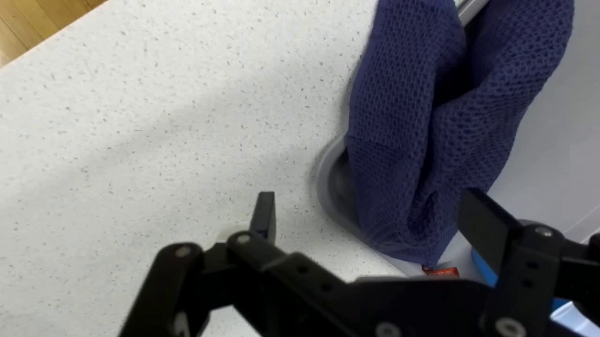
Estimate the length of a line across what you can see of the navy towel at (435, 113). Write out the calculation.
Actual size ≈ 12.7 cm
Edge pixels: (352, 88), (513, 138)
Apparent size = √((513 − 352)² + (138 − 88)²) = 169 px
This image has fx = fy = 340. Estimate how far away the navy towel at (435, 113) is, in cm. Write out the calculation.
Distance = focal length × actual size ÷ apparent size = 340 × 12.7 ÷ 169 = 25.6 cm
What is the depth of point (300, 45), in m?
0.280
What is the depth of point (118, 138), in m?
0.294
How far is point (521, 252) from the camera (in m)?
0.095
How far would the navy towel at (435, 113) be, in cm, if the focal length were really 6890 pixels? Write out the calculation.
Distance = focal length × actual size ÷ apparent size = 6890 × 12.7 ÷ 169 = 517.8 cm
